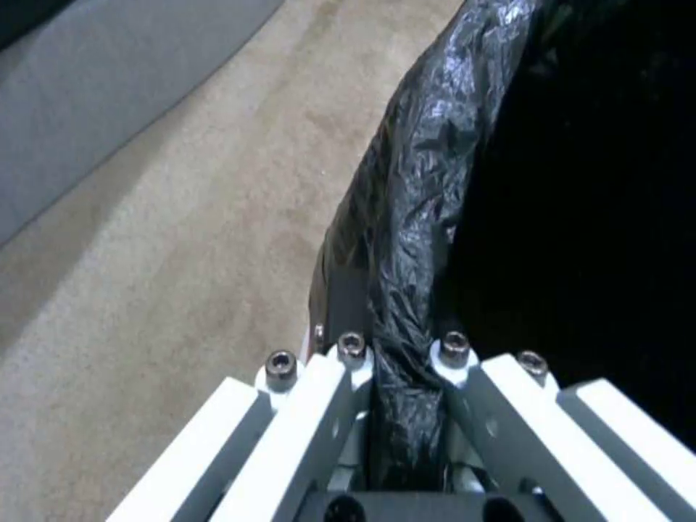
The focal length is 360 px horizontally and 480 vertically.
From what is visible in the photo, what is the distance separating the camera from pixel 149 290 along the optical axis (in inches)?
19.27

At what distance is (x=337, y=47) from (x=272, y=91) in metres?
0.190

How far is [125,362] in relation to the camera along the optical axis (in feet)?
1.454

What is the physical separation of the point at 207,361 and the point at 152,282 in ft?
0.413

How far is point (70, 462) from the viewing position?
388 millimetres

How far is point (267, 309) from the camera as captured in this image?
49.9 centimetres

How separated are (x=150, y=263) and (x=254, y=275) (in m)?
0.149

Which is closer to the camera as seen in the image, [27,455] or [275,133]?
[27,455]

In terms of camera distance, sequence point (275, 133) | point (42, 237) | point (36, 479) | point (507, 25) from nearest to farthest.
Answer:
1. point (507, 25)
2. point (36, 479)
3. point (42, 237)
4. point (275, 133)

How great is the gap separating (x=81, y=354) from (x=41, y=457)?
0.091 m

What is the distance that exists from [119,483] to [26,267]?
0.910 ft

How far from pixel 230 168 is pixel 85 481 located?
1.252ft

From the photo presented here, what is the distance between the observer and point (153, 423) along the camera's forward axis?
417 millimetres

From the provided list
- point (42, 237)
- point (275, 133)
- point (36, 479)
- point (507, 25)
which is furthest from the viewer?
point (275, 133)

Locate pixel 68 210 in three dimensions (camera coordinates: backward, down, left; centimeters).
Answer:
(-52.7, -5.7, 42.1)

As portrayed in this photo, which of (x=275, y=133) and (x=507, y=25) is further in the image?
(x=275, y=133)

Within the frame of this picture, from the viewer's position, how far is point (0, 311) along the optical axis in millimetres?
451

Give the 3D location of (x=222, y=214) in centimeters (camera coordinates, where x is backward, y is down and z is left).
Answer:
(-56.1, -5.6, 19.9)

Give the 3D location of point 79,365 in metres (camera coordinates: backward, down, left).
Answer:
(-0.435, 0.097, 0.333)

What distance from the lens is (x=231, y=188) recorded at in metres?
0.586

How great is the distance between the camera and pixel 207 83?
2.267 ft

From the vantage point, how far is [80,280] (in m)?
0.483

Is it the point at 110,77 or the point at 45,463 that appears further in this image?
the point at 110,77
